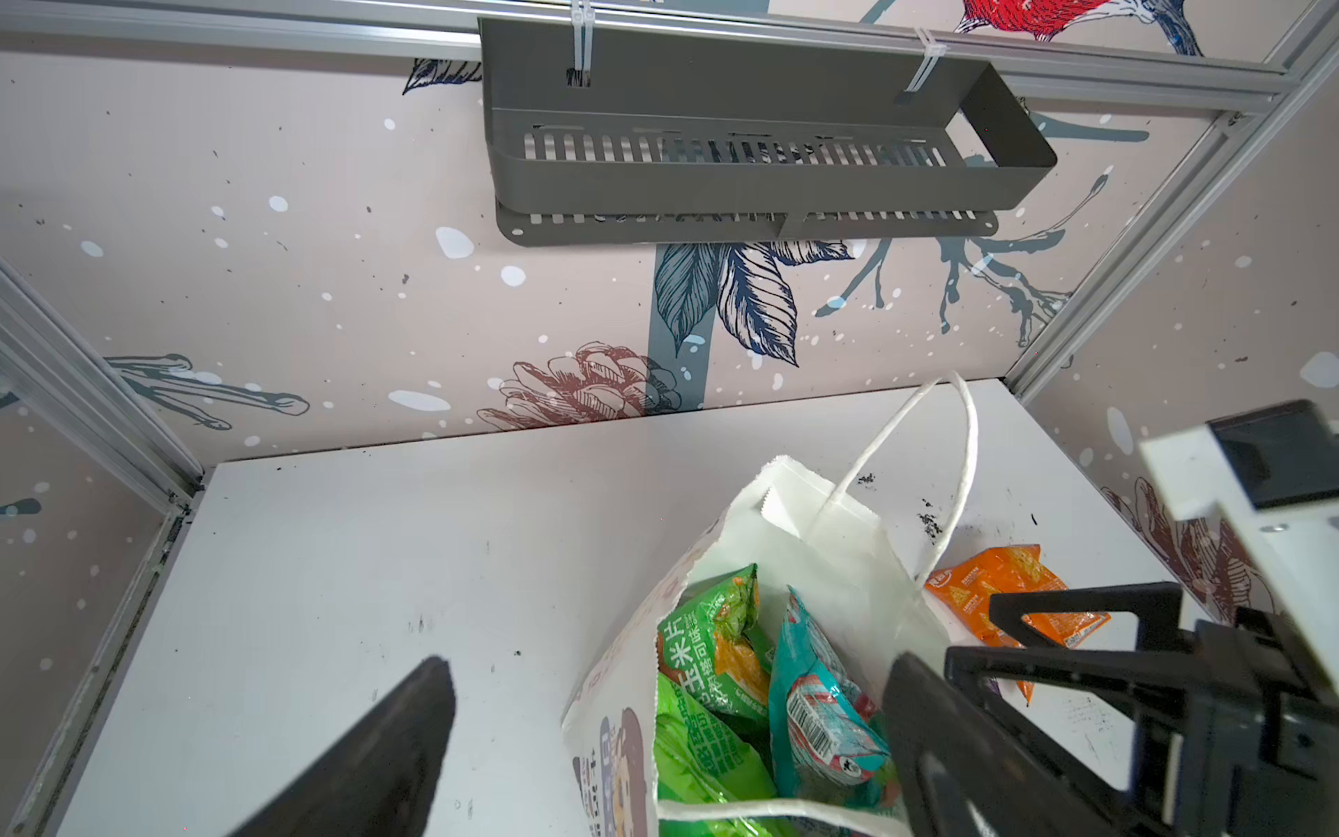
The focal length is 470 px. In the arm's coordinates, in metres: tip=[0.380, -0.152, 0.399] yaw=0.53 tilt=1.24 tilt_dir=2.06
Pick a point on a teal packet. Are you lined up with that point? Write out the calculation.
Teal packet: at (818, 696)
Spot straight below the gripper: (622, 796)
Offset right in the image ≈ 0.117 m
Offset up in the image ≈ 0.051 m
Image right, in the arm's axes = (cos(yaw), sin(yaw)) = (cos(0.53), sin(0.53)) = (0.863, 0.506)
Image up, in the arm's axes = (-sin(yaw), cos(yaw)) = (-0.506, 0.863)
Move = offset right · image right + offset up · image up = 0.117 · (0.863, 0.506) + 0.051 · (-0.506, 0.863) = (0.075, 0.103) m
New position = tip + move = (0.380, -0.152) + (0.075, 0.103) = (0.455, -0.049) m
Distance to move = √(0.075² + 0.103²) = 0.127 m
Lined up (within 0.02 m)? 0.127 ≥ 0.02, so no
